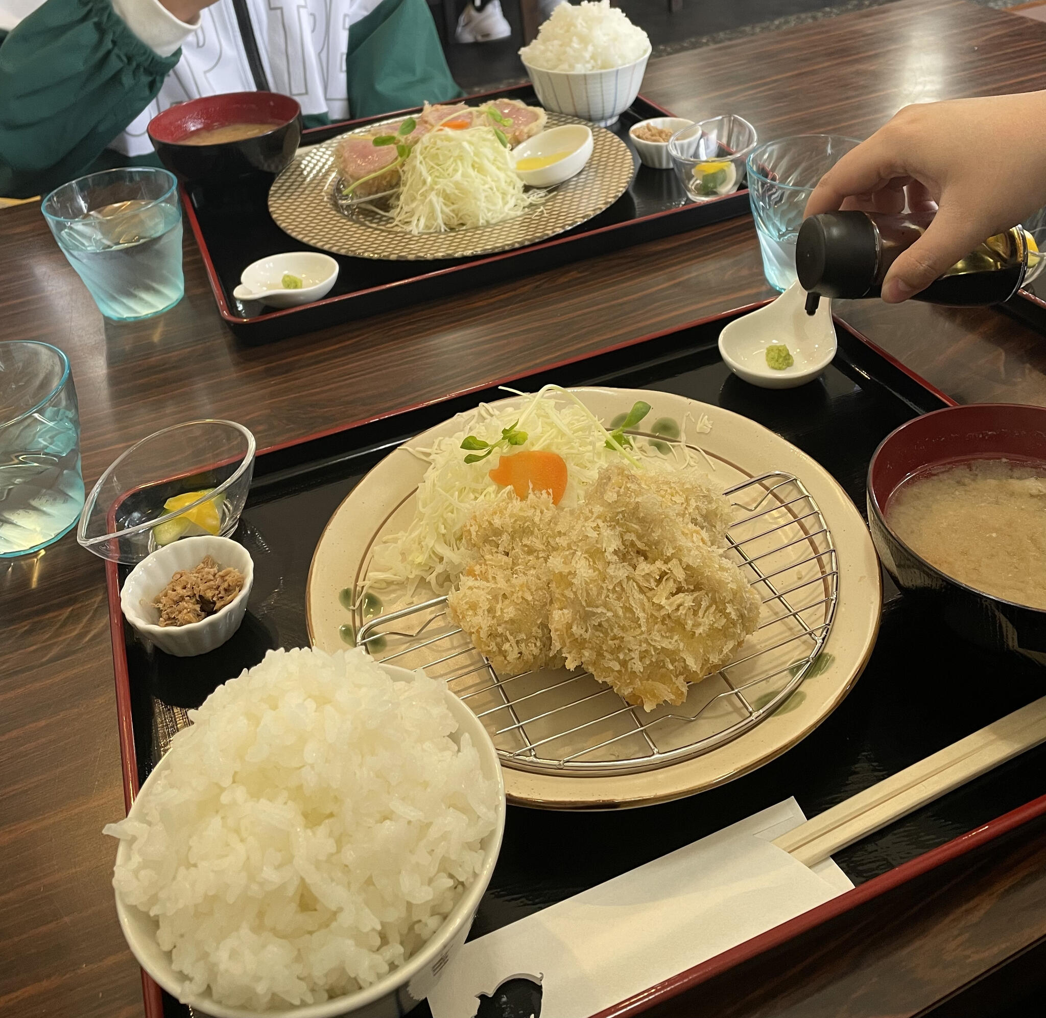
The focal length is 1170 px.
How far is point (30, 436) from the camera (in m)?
0.557
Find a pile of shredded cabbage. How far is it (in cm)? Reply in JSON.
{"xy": [476, 485], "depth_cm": 55.6}
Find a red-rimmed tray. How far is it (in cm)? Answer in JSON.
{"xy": [417, 281], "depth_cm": 71.3}
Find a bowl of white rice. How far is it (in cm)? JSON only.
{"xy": [313, 841], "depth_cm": 35.5}
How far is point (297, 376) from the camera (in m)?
0.671
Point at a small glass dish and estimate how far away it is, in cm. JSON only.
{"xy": [166, 480], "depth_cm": 56.6}
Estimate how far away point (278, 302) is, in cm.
70.6
